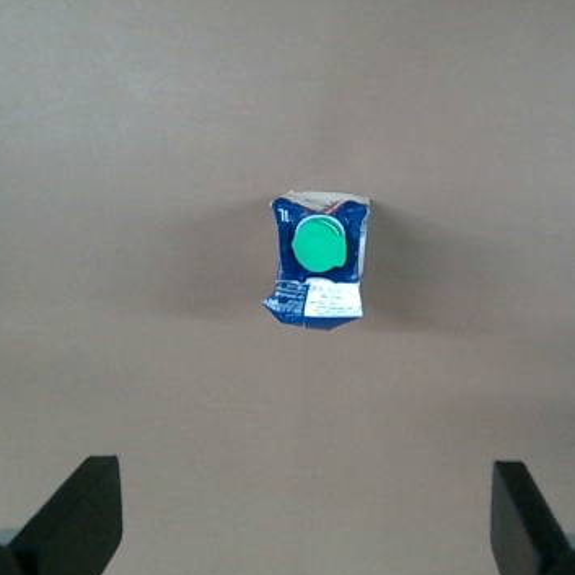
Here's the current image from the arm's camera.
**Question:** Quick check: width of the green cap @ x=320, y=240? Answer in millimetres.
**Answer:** The green cap @ x=320, y=240: about 33 millimetres.

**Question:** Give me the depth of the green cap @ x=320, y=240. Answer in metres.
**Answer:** Somewhere near 0.378 metres.

